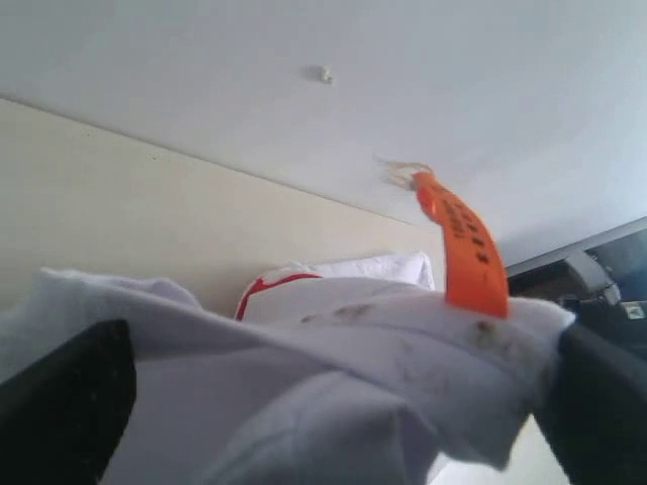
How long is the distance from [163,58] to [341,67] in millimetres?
118

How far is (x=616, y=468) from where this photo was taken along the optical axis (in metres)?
0.086

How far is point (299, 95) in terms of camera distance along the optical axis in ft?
1.188

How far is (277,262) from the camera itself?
0.447 m

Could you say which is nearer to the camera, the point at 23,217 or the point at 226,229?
the point at 23,217

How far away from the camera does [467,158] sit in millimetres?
544

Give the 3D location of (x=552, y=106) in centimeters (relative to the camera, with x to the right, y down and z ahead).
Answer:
(21.8, -10.7, 47.5)

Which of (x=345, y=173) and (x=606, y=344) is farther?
(x=345, y=173)

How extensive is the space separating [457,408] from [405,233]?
0.681 meters

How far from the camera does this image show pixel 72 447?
9.4 cm

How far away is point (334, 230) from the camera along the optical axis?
567mm

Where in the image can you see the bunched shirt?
(334, 384)

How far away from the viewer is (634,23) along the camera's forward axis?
1.234 ft

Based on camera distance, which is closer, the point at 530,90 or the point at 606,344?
the point at 606,344

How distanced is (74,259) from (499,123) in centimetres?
38.7

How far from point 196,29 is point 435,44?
0.163 m

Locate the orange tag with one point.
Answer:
(467, 248)

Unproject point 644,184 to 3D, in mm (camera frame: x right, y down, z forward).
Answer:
(522, -58, 814)

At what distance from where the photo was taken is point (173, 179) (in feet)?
1.247
